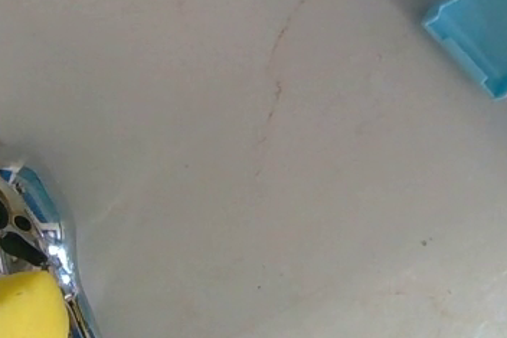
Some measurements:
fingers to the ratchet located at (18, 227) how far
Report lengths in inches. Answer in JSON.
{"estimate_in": 4.3}

